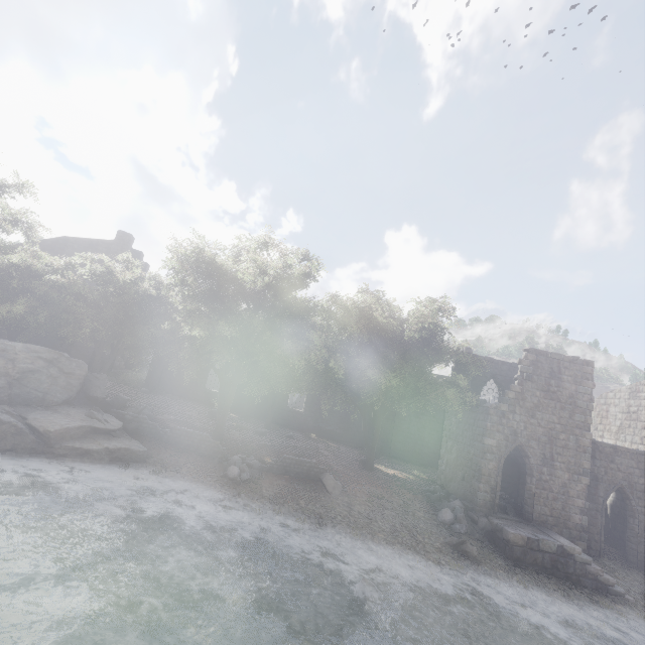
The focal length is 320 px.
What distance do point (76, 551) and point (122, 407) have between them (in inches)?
386

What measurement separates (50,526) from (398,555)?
39.7 feet

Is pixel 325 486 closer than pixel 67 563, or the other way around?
pixel 67 563

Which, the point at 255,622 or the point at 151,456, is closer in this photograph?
the point at 255,622

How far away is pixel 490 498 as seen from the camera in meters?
17.8

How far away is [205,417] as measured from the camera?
74.8ft

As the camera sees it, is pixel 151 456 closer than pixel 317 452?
Yes

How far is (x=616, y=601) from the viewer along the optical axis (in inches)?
573

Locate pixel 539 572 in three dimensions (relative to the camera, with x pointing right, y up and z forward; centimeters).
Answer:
(1003, -1157, 1490)

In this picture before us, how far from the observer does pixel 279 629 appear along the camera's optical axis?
27.5ft

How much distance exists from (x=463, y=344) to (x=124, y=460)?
2589 cm

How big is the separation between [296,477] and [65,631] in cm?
1056

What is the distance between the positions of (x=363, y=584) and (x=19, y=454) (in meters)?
12.6

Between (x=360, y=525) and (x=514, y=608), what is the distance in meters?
6.10

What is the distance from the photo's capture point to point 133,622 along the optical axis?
7688 mm

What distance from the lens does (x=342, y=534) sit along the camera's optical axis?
521 inches

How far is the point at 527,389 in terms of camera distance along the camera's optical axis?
19.1 m

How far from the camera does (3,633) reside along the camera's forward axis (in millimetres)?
6688

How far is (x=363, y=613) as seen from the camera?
31.9 ft

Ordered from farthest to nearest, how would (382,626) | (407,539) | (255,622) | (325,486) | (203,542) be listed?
(325,486), (407,539), (203,542), (382,626), (255,622)

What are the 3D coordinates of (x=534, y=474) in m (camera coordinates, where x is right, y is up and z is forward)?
(11.89, -8.50, 18.08)

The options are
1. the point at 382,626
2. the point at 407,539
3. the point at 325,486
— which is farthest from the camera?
the point at 325,486

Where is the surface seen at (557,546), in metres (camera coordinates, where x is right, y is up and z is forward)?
(11.18, -10.66, 15.33)
